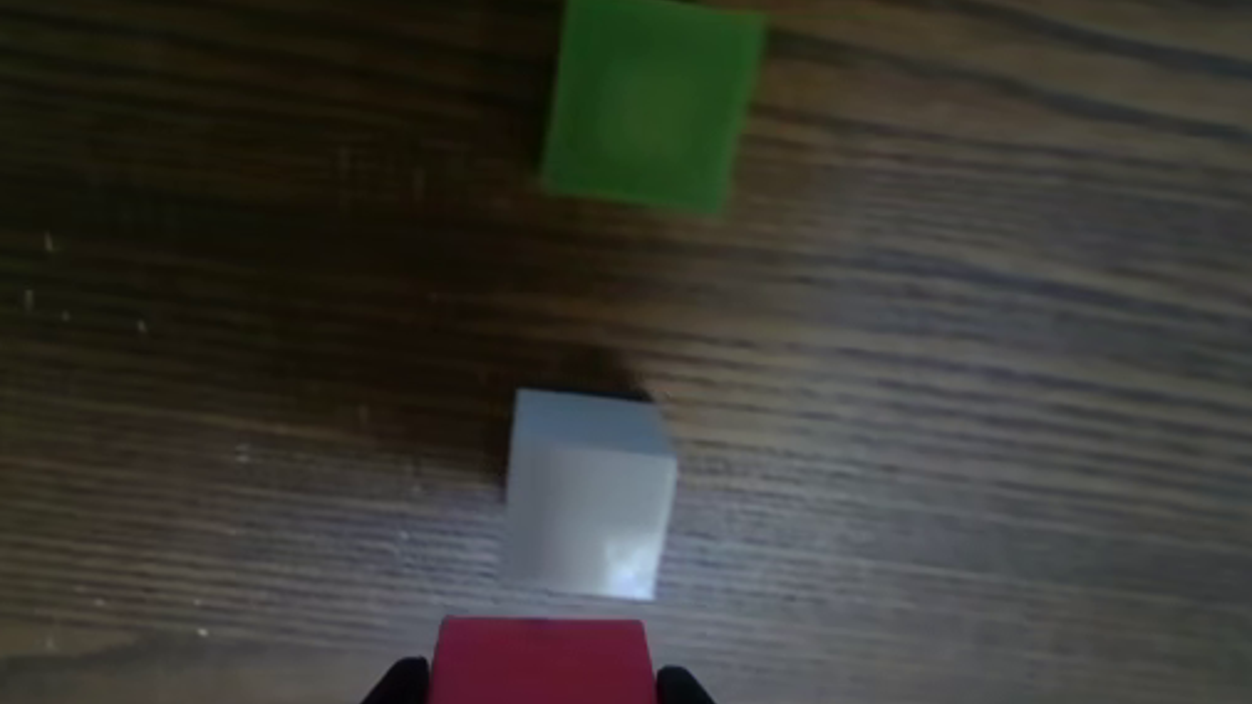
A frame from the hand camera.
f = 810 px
Up or down in the image: which way must the white cube seen at (591,492) move to reach the green cube seen at (650,95)? Format: JSON -> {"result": "up"}
Based on the image, is the white cube seen at (591,492) more than 6cm across? Format: JSON -> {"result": false}
